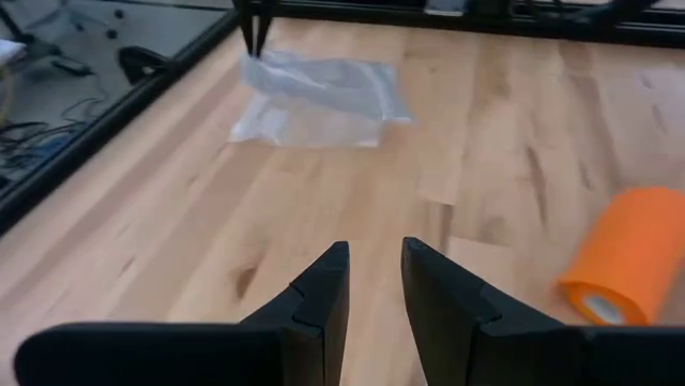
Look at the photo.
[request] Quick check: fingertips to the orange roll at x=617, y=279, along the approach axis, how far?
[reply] 77 mm.
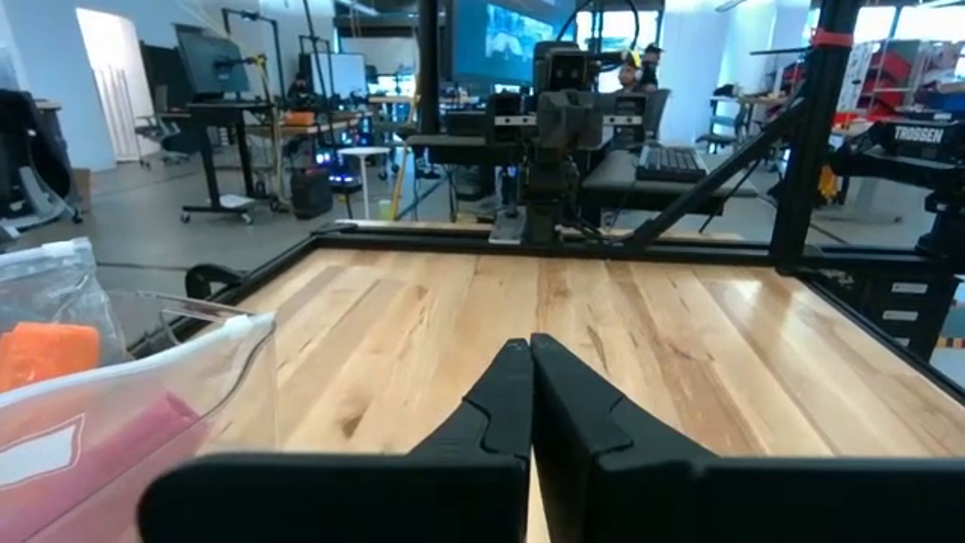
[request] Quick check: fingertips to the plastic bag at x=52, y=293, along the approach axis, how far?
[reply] 193 mm.
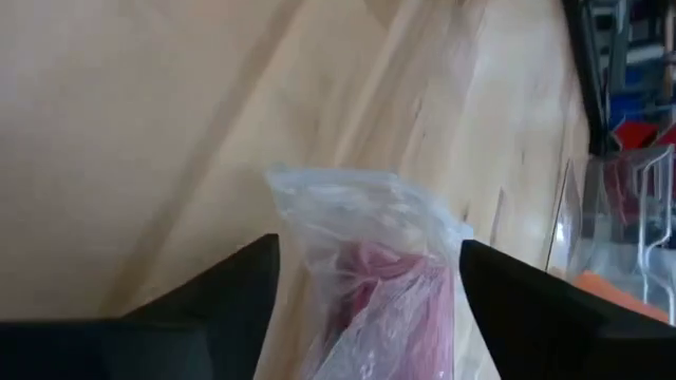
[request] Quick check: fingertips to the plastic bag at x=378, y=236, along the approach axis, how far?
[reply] 40 mm.
